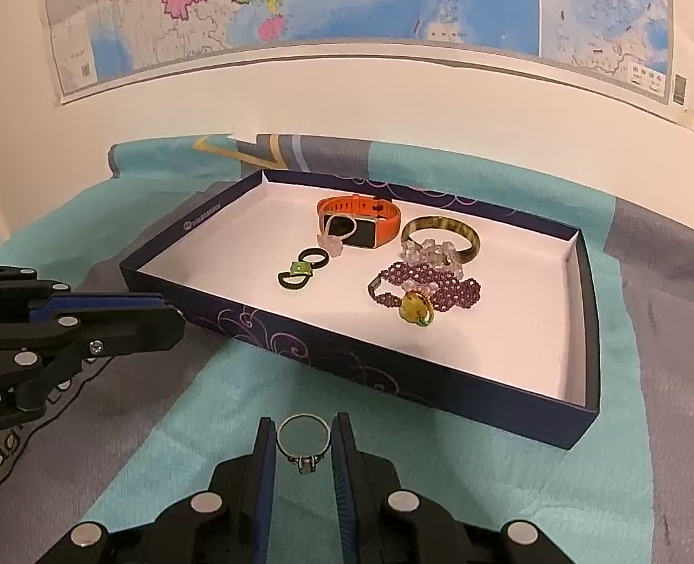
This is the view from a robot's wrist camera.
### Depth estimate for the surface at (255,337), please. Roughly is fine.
Approximately 213 mm.

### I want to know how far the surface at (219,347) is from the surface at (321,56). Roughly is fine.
About 329 mm apart.

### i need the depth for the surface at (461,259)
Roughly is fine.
Close to 278 mm.

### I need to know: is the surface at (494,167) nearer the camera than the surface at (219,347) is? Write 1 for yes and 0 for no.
0

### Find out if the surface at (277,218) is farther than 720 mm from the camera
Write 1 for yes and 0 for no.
0

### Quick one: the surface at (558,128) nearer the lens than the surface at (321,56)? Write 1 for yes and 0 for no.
1

